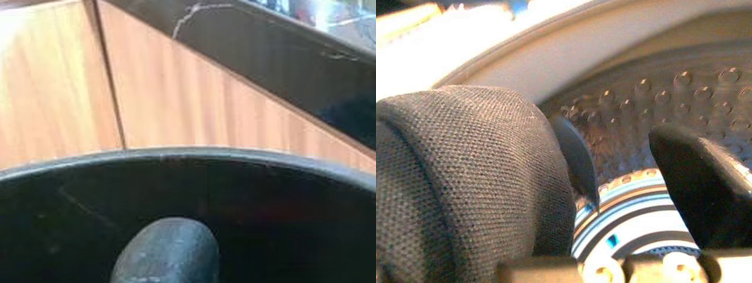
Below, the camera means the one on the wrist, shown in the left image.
Report the depth value at the point at (217, 56). Answer in a sentence.
It's about 0.824 m away.
Report the depth value at the point at (42, 136). Answer in a sentence.
It's about 1.297 m away.
Report the depth value at the point at (86, 226). Answer in a sentence.
It's about 0.285 m away.
Report the depth value at the point at (169, 208). Answer in a sentence.
It's about 0.282 m away.
Report the depth value at the point at (33, 121). Answer in a sentence.
It's about 1.276 m away.
Report the depth value at the point at (57, 33). Answer in a sentence.
It's about 1.235 m away.
Work out how far the point at (254, 167) is from the camera's viewpoint. Answer in a sentence.
Its depth is about 0.263 m.
